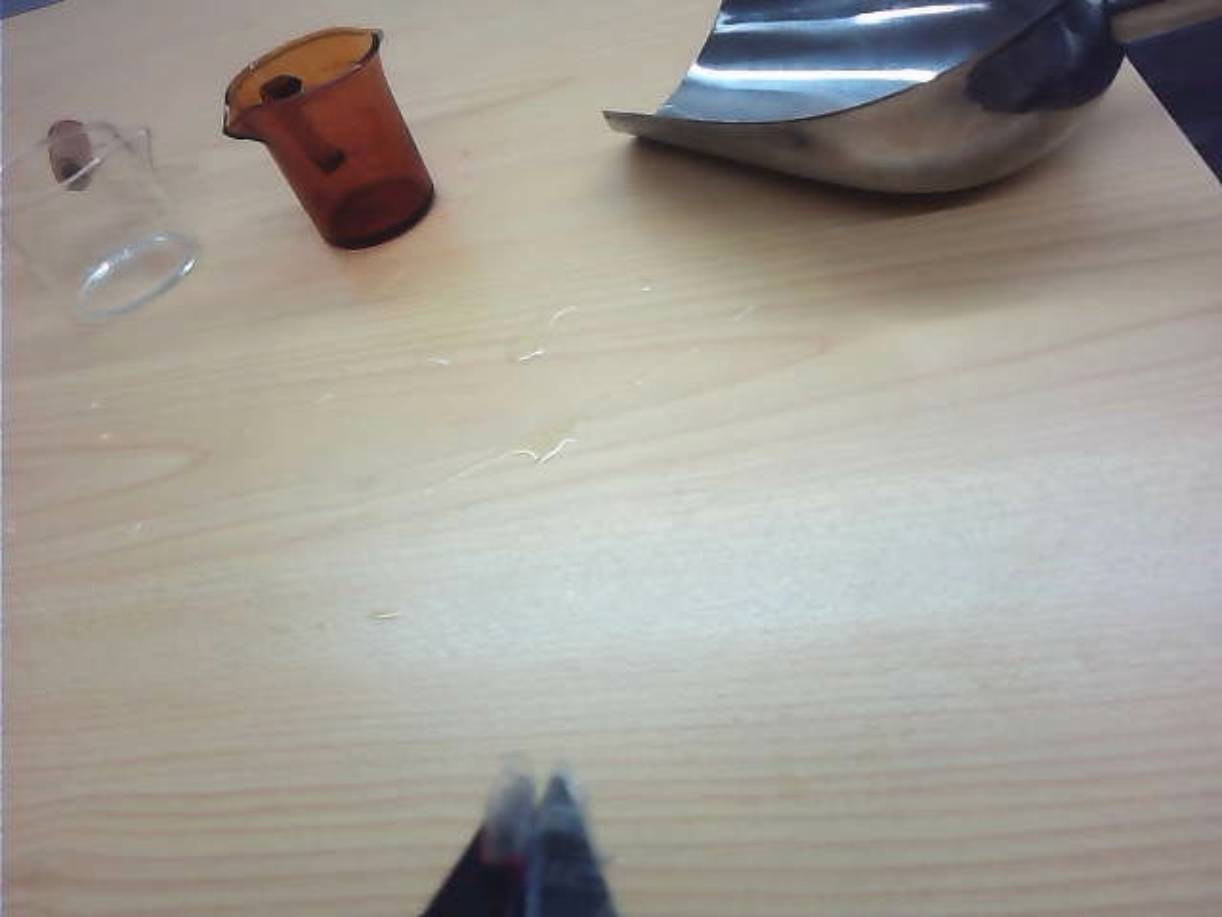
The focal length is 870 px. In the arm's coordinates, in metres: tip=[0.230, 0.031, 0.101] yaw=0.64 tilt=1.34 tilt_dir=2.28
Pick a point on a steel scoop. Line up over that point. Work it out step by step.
Steel scoop: pixel (871, 119)
Where the gripper would land: below the image
Gap right in the image ≈ 0.067 m
Gap up in the image ≈ 0.190 m
Image right, in the arm's axes = (cos(yaw), sin(yaw)) = (cos(0.64), sin(0.64)) = (0.802, 0.597)
Image up, in the arm's axes = (-sin(yaw), cos(yaw)) = (-0.597, 0.802)
Move = gap right * image right + gap up * image up = 0.067 * (0.802, 0.597) + 0.190 * (-0.597, 0.802) = (-0.060, 0.192) m
New position = tip + move = (0.230, 0.031) + (-0.060, 0.192) = (0.170, 0.223) m
Distance to move = sqrt((-0.060)^2 + 0.192^2) = 0.201 m
Lined up before the move (within 0.02 m)? 0.201 >= 0.02, so no
